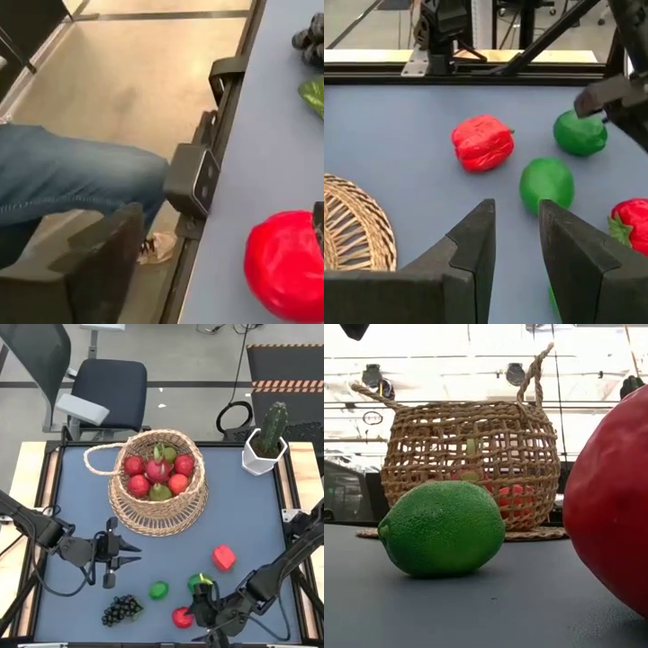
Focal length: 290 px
The camera's distance to the round red fruit seen at 295,268 comes out to 6.2 in.
With respect to the fingers, the round red fruit seen at 295,268 is located on the right.
The end-effector-frame vertical offset from the gripper line to the round red fruit seen at 295,268 comes out to 2.1 in down.
